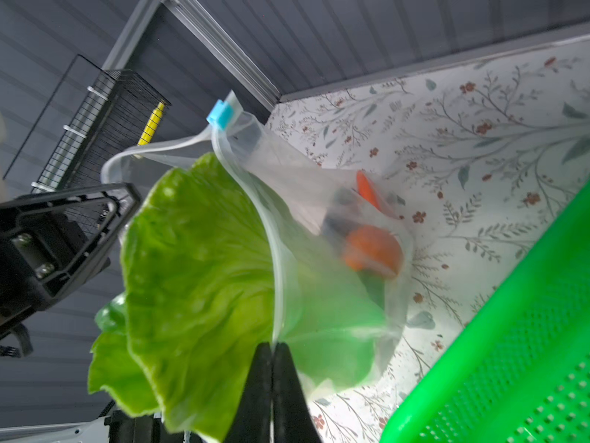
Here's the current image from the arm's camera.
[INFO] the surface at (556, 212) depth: 27 centimeters
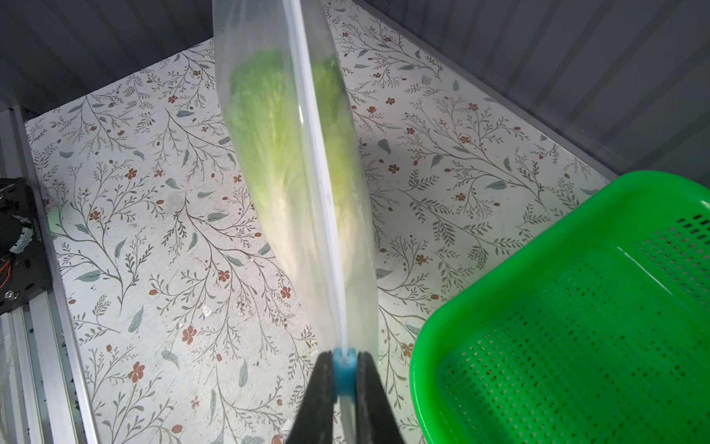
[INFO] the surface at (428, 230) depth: 38 centimeters
